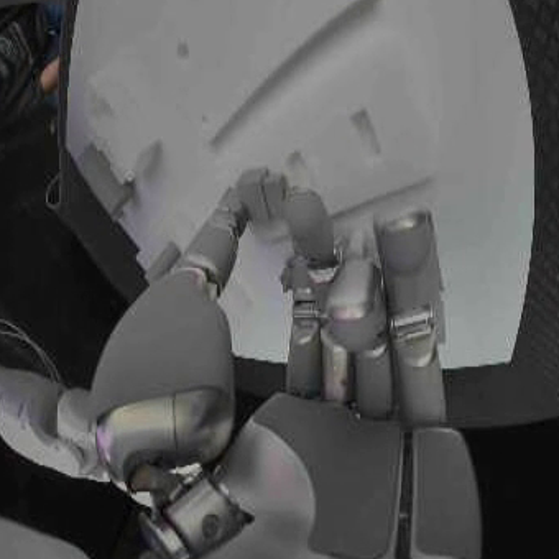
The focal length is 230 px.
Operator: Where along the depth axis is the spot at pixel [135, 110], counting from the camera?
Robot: 12.3 centimetres
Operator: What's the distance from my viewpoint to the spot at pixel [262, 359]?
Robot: 33.4 centimetres
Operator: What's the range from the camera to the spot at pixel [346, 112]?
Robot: 8.2 centimetres
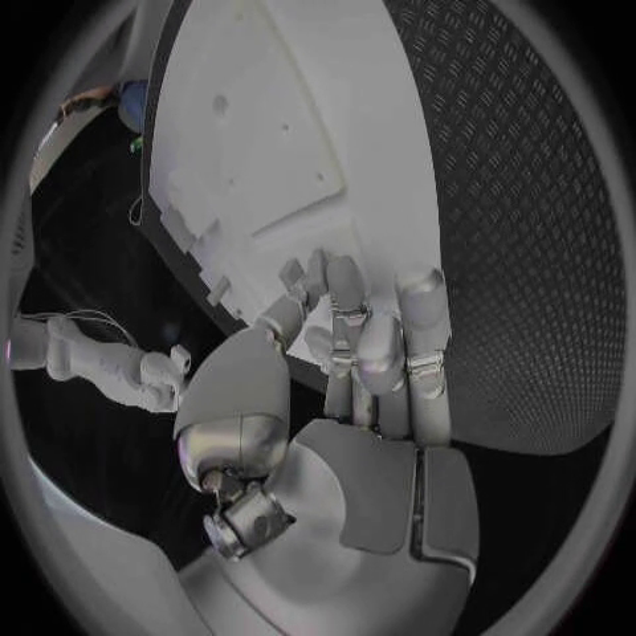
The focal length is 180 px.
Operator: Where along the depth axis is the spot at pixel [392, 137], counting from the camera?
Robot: 6.5 centimetres
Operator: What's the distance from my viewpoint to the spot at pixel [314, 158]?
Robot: 8.4 centimetres
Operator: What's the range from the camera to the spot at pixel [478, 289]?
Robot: 9.5 centimetres
